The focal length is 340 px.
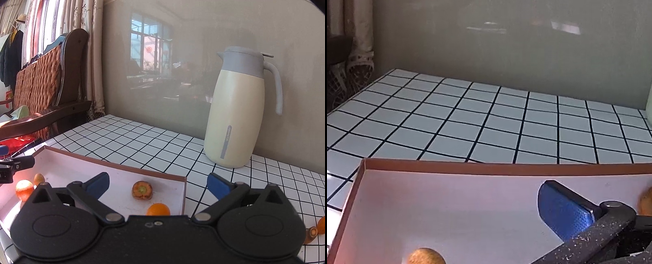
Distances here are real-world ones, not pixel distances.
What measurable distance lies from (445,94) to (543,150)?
18.5 centimetres

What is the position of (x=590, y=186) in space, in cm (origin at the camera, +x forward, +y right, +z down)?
(28.3, 8.6, 4.7)

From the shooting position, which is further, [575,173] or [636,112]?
[636,112]

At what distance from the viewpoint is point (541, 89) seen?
0.585m

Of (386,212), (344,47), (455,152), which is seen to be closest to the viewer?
(386,212)

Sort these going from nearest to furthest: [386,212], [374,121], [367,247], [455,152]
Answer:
[367,247] → [386,212] → [455,152] → [374,121]

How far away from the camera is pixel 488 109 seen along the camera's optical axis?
471mm

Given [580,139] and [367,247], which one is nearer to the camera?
[367,247]

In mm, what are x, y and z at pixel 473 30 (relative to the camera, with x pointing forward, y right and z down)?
(564, -25, -171)

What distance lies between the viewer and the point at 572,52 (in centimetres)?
54.9

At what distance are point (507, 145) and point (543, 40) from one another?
239 mm

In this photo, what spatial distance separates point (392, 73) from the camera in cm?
55.5

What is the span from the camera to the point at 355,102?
1.448ft

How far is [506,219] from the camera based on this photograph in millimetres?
273

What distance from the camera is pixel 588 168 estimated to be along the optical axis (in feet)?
0.916

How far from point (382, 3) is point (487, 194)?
45.1 centimetres

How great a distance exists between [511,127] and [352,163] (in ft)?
0.653

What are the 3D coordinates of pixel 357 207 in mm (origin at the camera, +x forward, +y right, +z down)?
(221, -89, 54)

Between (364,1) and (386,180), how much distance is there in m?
0.412

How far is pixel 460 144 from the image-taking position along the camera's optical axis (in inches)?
14.97

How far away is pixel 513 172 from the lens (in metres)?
0.268

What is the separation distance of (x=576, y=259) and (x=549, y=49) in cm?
51.3

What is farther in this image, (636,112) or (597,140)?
(636,112)
